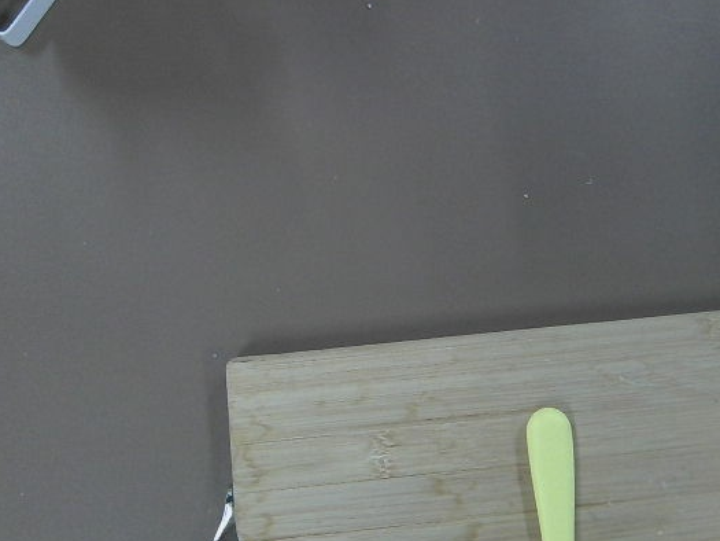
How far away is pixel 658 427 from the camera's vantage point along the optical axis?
0.306 m

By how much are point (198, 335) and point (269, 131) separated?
112mm

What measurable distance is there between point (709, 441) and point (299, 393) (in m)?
0.201

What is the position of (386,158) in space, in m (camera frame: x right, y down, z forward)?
(0.014, -0.059, 0.337)

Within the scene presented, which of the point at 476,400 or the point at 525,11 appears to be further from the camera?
the point at 525,11

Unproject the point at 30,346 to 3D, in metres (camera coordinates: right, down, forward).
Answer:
(-0.163, 0.038, 0.326)

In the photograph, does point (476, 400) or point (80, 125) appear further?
point (80, 125)

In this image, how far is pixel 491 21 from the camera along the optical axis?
0.344m

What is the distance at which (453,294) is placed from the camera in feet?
1.082

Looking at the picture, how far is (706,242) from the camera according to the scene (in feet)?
1.093

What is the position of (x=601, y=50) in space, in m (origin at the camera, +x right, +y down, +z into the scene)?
(0.133, -0.121, 0.343)

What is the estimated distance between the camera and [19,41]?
1.113 feet

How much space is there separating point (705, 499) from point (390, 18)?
29.3 cm

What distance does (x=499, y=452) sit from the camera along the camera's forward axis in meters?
0.305

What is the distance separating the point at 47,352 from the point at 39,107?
0.126 m

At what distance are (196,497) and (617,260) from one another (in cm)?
24.6

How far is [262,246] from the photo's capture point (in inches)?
13.06

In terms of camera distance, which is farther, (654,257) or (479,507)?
(654,257)

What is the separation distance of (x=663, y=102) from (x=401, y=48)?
147 mm

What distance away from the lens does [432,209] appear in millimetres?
334

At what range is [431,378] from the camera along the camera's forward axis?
30.9cm
